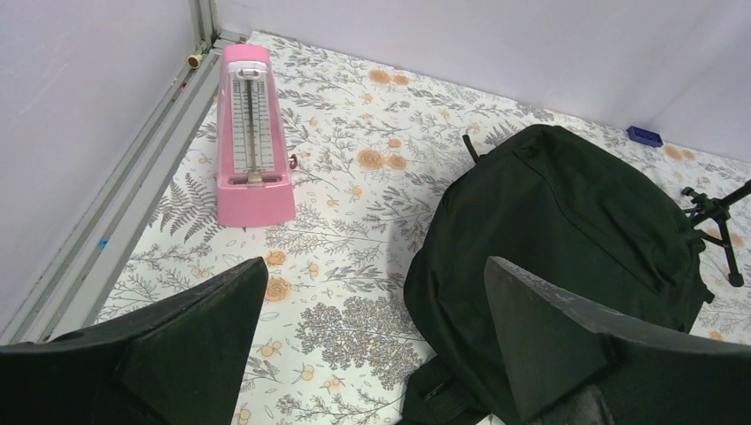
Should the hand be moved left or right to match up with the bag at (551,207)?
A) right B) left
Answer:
A
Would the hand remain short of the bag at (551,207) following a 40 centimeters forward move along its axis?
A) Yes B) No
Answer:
B
